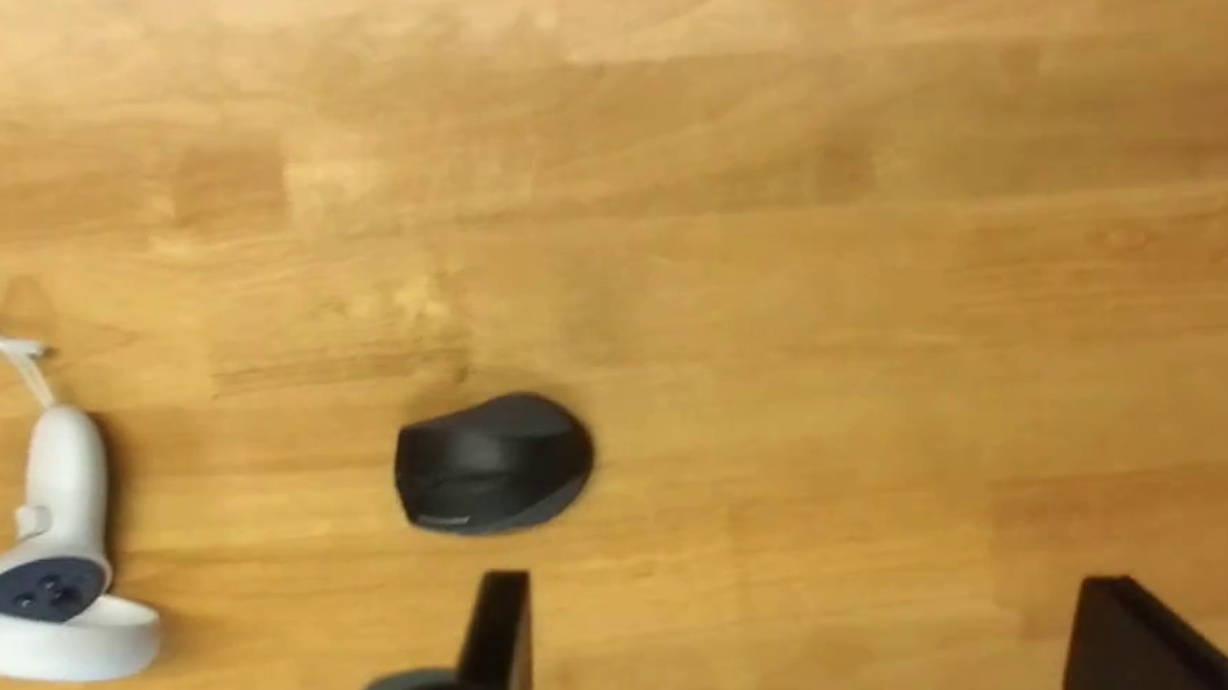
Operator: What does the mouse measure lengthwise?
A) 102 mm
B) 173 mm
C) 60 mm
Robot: A
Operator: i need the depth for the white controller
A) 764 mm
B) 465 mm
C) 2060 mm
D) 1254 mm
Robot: B
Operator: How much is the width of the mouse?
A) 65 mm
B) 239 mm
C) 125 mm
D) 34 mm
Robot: A
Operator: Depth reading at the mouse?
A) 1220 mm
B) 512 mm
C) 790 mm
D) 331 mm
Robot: B
